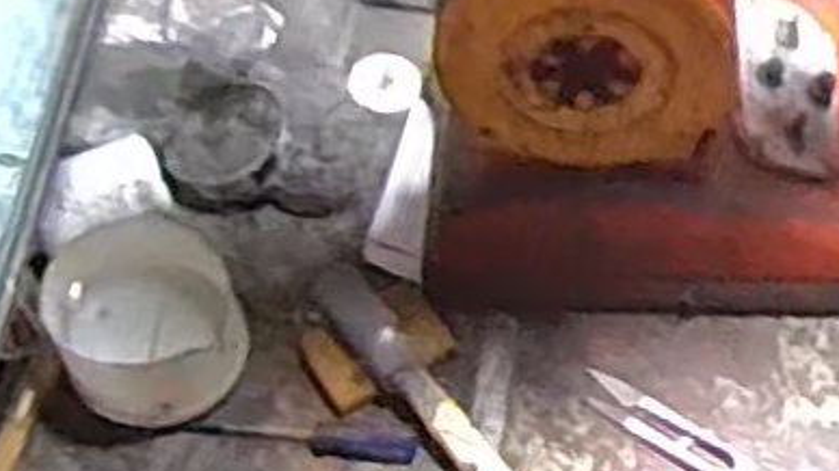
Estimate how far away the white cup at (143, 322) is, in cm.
68.4
